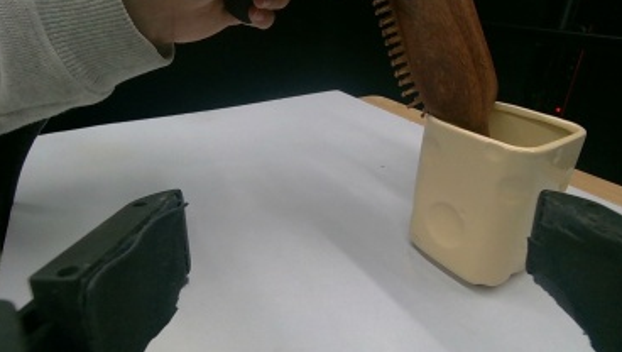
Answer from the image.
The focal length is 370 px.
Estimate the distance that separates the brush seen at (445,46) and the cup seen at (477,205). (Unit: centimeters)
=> 10.7 centimeters or so.
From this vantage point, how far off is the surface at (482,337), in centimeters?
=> Its depth is about 22.0 centimeters.
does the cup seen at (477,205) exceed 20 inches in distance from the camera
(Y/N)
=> N
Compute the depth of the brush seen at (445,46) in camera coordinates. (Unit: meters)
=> About 0.242 meters.
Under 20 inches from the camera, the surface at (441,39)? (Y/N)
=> Y
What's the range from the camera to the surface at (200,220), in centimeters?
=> That's 33.2 centimeters.
